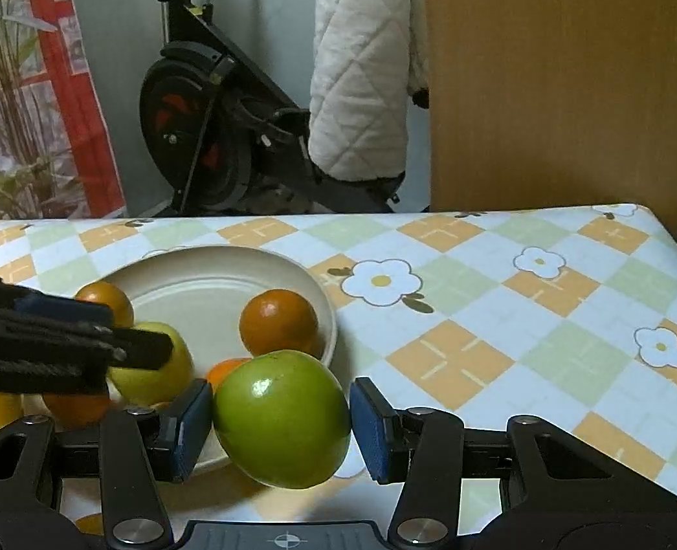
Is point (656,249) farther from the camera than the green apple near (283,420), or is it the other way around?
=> Point (656,249).
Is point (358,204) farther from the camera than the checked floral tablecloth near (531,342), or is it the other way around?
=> Point (358,204).
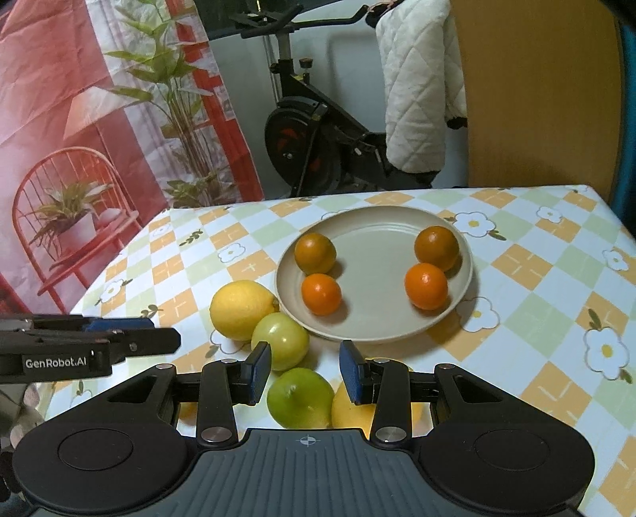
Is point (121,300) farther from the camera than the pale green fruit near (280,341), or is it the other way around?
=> Point (121,300).
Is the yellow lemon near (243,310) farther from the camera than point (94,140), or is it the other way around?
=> Point (94,140).
